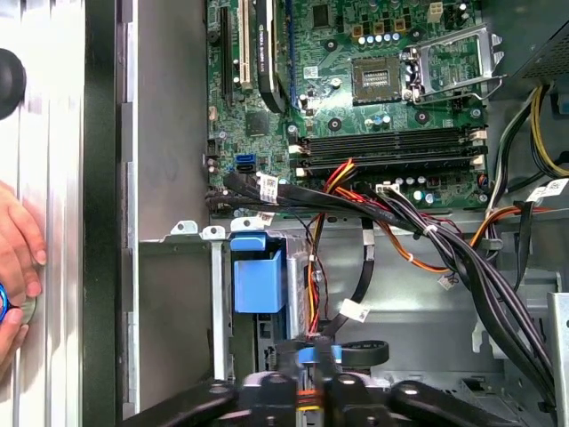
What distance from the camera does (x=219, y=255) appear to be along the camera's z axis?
0.183 m

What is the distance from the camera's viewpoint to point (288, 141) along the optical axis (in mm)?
320

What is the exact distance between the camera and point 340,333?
1.039ft

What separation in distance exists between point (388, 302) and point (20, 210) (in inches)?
15.10

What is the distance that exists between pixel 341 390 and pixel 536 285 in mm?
259

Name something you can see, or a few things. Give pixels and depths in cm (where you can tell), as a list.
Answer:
- motherboard [382, 80]: 30.8 cm
- small blue wire plug [307, 357]

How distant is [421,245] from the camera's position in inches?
12.18

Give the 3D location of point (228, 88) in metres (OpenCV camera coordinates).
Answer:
(-0.051, -0.120, 0.328)

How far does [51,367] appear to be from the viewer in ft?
1.214

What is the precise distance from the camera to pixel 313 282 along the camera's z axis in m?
0.255

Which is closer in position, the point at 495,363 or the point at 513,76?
the point at 513,76

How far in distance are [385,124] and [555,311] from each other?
200 mm

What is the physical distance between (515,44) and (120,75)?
0.265 m

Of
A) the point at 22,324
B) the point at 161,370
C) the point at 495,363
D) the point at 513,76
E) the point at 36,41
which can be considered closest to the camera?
the point at 161,370

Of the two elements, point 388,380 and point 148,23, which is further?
point 388,380

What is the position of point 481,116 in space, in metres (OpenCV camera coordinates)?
(0.166, -0.085, 0.293)

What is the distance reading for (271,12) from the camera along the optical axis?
0.848 feet

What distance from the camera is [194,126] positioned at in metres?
0.307
